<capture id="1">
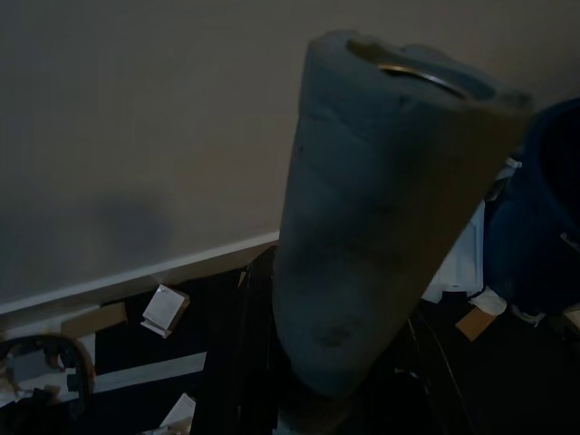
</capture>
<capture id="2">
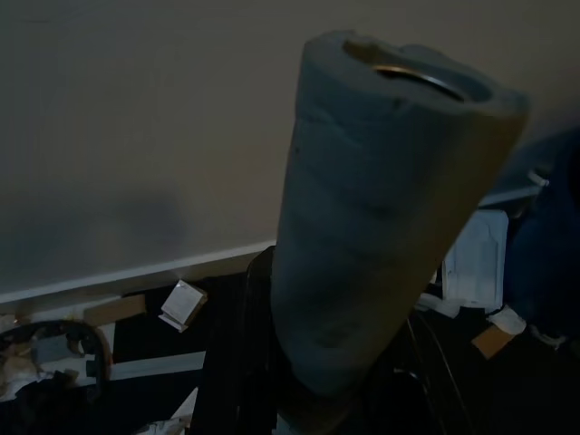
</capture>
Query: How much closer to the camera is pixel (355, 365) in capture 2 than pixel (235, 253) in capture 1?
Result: 0.592 m
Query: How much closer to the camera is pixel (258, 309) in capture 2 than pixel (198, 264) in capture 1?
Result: 0.593 m
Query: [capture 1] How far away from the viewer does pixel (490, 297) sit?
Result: 0.618 m
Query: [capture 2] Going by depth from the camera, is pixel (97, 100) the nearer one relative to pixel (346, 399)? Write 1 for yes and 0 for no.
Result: 0
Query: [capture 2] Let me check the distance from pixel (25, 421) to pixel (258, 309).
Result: 0.770 m
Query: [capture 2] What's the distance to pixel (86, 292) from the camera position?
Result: 0.695 m
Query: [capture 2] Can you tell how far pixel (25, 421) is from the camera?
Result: 0.616 m
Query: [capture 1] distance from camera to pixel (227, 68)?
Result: 0.312 m
